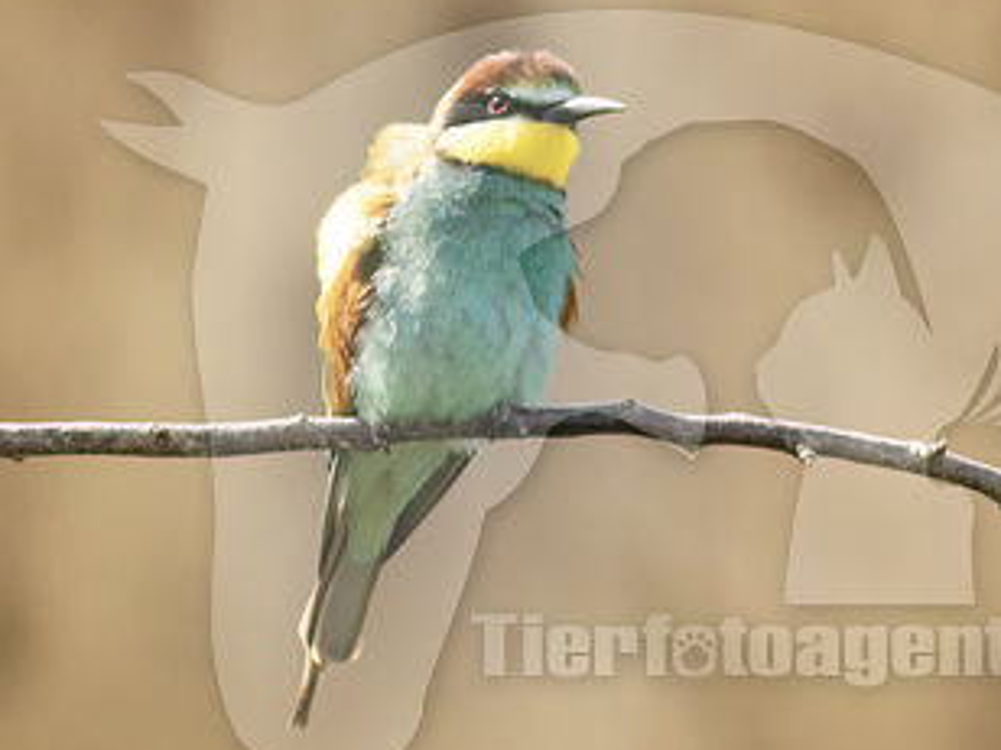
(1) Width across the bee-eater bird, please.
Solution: 3.1 in
